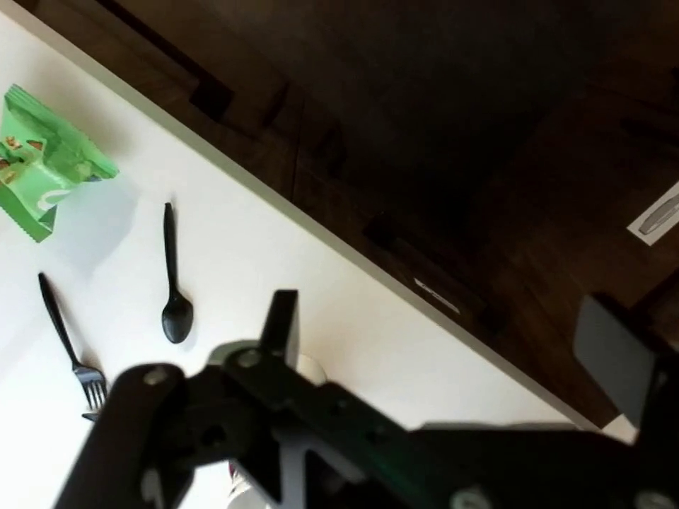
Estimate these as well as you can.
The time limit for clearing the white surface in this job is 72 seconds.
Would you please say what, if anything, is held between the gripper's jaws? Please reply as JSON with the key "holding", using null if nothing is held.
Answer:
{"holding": null}
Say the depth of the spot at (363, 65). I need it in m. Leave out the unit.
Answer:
1.18
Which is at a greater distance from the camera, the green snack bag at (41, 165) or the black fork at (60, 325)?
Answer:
black fork
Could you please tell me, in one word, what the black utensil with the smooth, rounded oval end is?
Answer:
Spoon
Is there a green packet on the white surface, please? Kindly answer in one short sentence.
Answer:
Yes, there is a green packet on the white surface.
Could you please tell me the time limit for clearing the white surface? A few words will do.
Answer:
72 seconds
